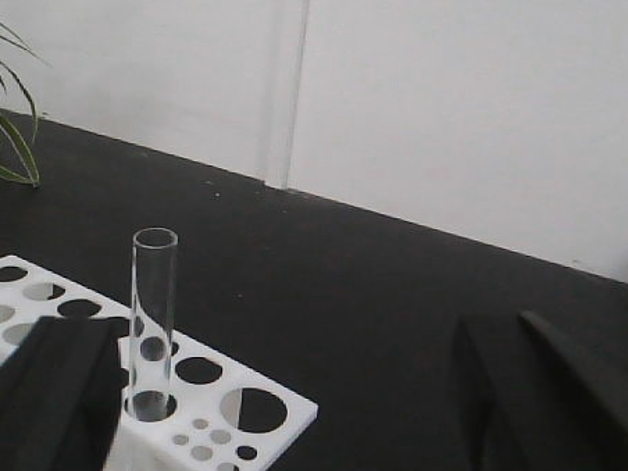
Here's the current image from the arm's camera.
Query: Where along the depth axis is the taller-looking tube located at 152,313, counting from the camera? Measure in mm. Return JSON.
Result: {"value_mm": 287}
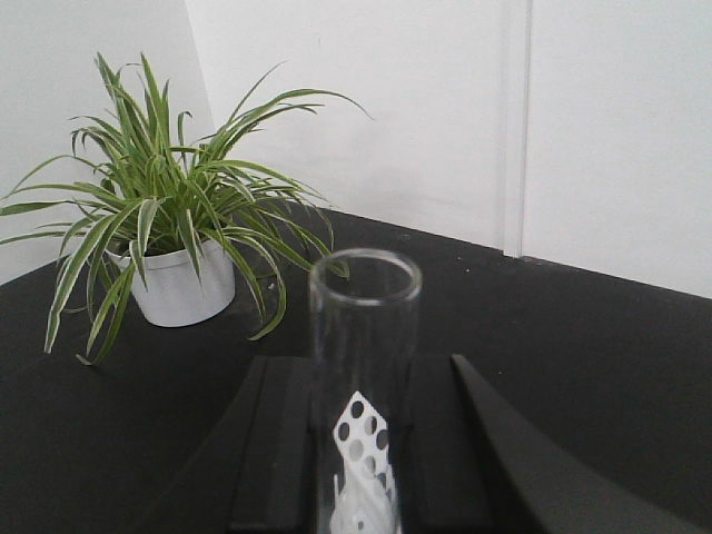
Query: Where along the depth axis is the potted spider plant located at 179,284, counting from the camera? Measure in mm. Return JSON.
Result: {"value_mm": 764}
